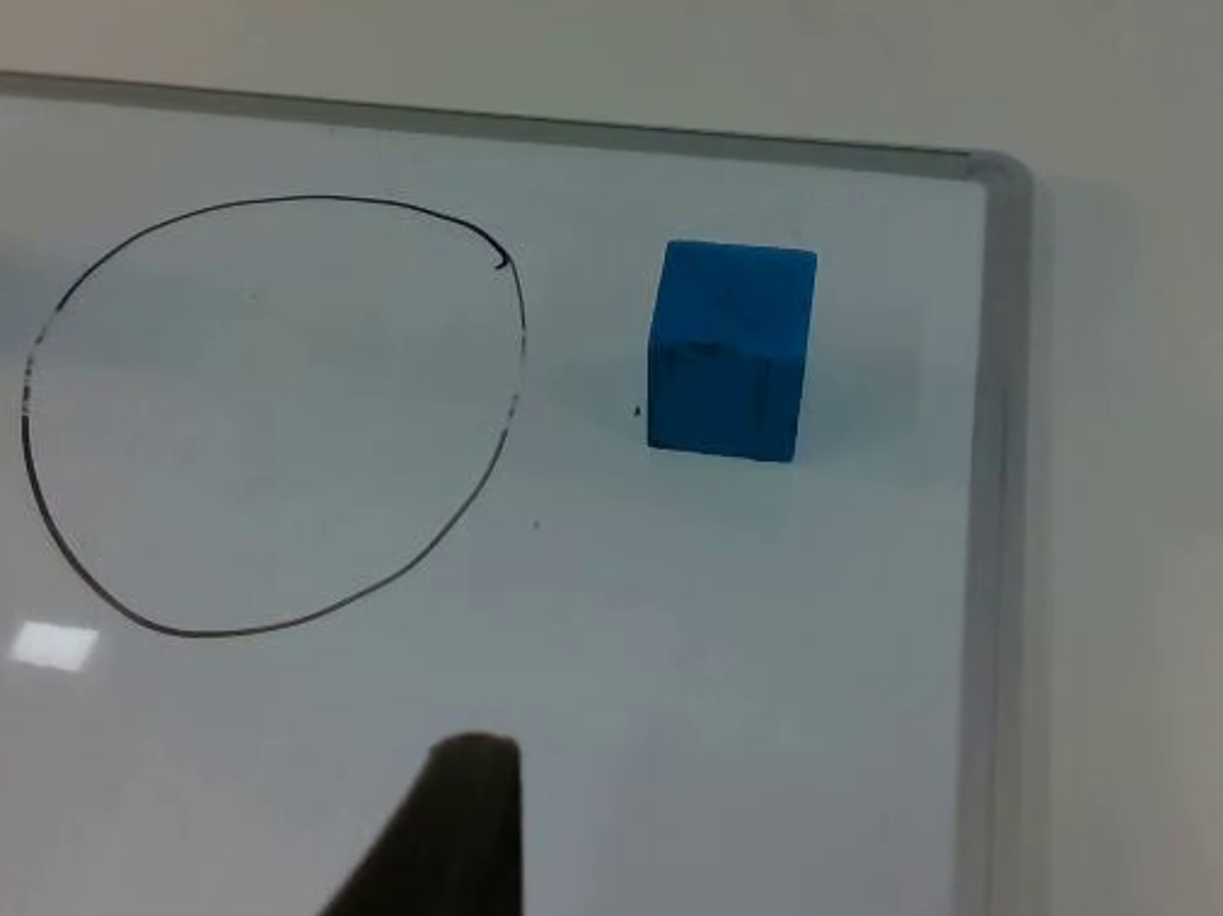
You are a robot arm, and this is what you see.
1. In the camera image, is the whiteboard at (733, 658) up or down from the blue cube at (733, 303)?
down
2. width of the blue cube at (733, 303) more than 70 mm?
no
